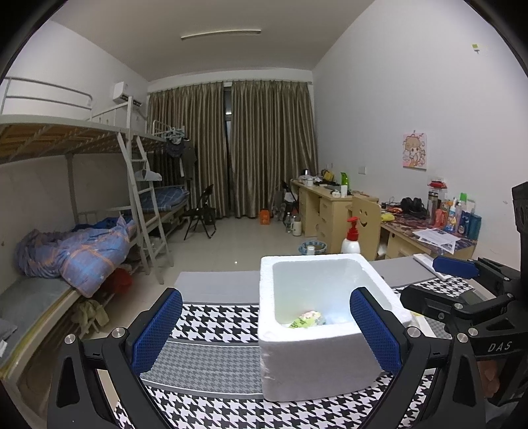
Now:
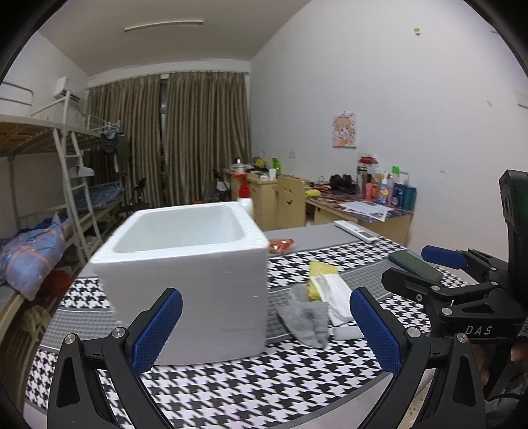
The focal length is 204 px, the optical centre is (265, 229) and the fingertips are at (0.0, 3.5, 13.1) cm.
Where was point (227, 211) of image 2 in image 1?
[352, 263]
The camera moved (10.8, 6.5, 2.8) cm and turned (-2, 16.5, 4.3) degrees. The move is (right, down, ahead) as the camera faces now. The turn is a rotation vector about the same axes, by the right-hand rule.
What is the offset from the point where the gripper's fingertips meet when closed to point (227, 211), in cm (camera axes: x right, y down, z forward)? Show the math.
Match in image 1: (352, 263)
Lens distortion: too large to triangulate
Depth by eye ~ 31.4 cm
Right of the camera ~ -6.0 cm
Down from the camera ~ -2.9 cm
Offset = (right, down, depth) - fingertips = (-6.0, -2.9, 31.4) - (0.0, 3.5, 13.1) = (-6.0, -6.4, 18.3) cm
Between the fingers? no
